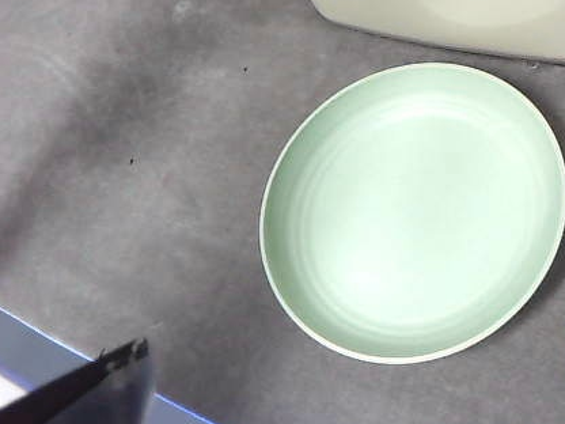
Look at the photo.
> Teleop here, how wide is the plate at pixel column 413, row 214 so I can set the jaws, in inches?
7.7 inches
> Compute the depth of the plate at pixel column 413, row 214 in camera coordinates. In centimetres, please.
39.8 centimetres
